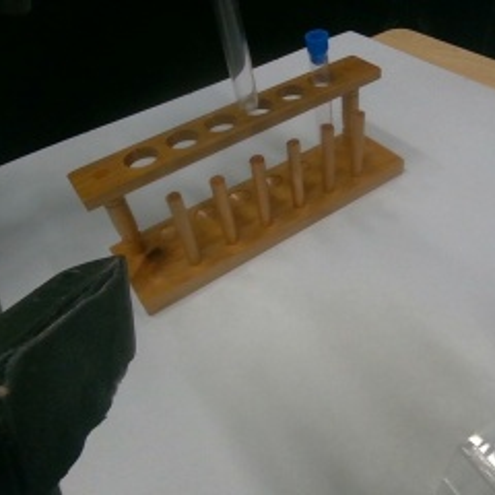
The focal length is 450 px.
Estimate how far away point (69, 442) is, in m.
0.066
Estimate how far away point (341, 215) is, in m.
0.360
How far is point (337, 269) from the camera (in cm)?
32.1
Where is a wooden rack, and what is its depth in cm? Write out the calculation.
Pixel: (213, 234)
Endpoints: (121, 238), (363, 117)
Size in pixels = √((363 - 121)² + (238 - 117)²) = 271 px
True size ≈ 19.4 cm
Depth = focal length × true size / size in pixels = 450 × 19.4 / 271 = 32.2 cm
